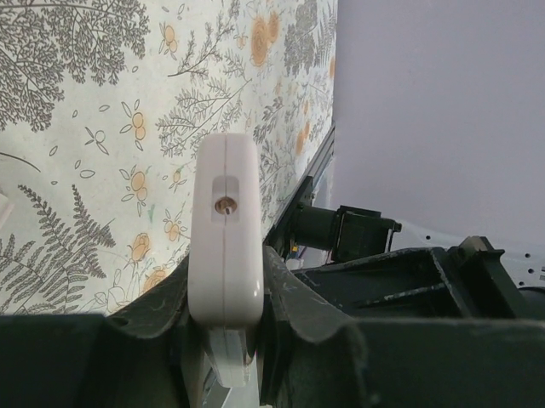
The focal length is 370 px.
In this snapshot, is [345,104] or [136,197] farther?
[345,104]

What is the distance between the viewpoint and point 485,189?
0.771 m

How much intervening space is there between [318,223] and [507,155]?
42.8 cm

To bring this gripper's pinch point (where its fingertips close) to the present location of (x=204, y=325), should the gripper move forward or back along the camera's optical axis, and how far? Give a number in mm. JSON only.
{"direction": "back", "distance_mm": 66}

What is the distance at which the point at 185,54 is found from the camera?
245 millimetres

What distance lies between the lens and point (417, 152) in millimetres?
776

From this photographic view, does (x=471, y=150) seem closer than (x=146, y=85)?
No

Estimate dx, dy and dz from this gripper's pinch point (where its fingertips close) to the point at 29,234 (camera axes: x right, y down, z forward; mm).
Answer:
(-93, -7, 5)

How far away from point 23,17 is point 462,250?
229mm

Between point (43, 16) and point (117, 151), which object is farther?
point (117, 151)

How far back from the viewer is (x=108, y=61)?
7.16 inches

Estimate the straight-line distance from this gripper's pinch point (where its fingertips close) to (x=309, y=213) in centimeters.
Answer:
41.4

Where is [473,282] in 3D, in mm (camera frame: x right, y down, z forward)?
(102, 40, 194)

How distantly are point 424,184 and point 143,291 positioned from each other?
0.708m

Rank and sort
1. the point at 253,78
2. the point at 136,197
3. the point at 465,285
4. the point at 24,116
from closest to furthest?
the point at 24,116 < the point at 465,285 < the point at 136,197 < the point at 253,78

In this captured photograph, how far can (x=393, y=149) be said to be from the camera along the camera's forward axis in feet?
2.584

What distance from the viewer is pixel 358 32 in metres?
0.685

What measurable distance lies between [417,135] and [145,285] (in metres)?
0.664

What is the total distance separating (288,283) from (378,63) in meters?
0.692

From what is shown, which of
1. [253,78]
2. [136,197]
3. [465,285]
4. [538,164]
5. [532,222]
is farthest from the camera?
[532,222]

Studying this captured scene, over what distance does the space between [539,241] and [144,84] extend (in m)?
0.862

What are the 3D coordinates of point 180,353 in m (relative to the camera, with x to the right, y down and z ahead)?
(-0.018, 0.029, 0.070)

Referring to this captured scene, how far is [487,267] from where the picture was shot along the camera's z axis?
0.620 ft

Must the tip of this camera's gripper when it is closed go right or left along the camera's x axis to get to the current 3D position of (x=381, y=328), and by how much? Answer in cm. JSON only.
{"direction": "right", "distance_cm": 2.6}

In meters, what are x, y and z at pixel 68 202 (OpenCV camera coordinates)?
(-0.100, -0.001, 0.171)

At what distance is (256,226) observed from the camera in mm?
88

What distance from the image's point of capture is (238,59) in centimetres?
32.1
